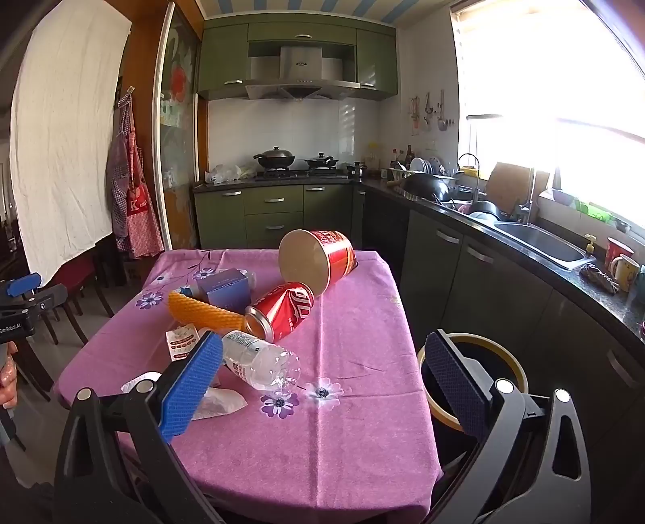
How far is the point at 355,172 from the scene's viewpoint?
2058 mm

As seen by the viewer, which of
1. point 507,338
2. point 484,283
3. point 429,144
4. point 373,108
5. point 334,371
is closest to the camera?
point 334,371

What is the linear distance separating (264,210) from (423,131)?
1.441m

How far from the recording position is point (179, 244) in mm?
1463

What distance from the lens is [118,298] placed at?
163.5 cm

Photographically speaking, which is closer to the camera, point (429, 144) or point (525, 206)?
point (525, 206)

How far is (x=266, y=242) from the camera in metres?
1.993

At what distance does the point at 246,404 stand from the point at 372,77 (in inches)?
93.15

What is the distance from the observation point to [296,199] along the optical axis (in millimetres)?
1889

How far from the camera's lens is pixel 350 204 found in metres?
1.981

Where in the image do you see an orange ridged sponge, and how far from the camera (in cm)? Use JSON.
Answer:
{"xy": [206, 312], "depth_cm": 34.0}

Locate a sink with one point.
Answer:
(540, 242)

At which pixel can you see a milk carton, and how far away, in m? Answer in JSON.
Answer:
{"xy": [182, 341], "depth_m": 0.314}

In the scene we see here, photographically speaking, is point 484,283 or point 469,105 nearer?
point 484,283

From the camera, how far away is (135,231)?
1.151 meters

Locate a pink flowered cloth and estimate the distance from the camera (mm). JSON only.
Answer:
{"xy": [343, 423], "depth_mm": 240}

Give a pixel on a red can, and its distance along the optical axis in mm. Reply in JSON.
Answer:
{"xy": [282, 308], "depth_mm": 364}

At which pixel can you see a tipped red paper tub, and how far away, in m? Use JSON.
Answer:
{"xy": [319, 260], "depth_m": 0.439}

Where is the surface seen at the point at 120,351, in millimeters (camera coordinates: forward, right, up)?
(306, -344, -148)

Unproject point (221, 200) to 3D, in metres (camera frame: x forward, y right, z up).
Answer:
(1.774, -0.763, 0.503)

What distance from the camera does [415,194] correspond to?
1178 millimetres

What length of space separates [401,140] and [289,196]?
3.696 feet

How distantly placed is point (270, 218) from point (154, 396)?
1931 millimetres
